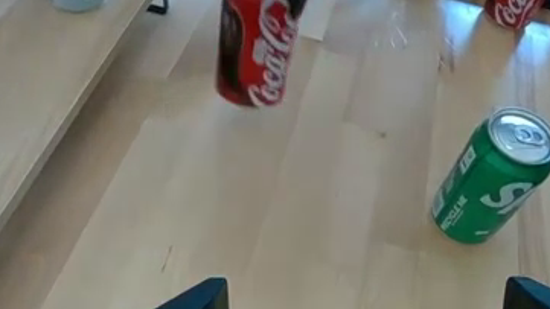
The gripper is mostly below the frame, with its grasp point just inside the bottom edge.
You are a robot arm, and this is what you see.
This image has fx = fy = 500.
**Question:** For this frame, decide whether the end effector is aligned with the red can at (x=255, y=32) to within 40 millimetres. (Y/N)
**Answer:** N

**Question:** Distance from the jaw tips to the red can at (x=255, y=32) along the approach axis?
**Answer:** Roughly 322 millimetres

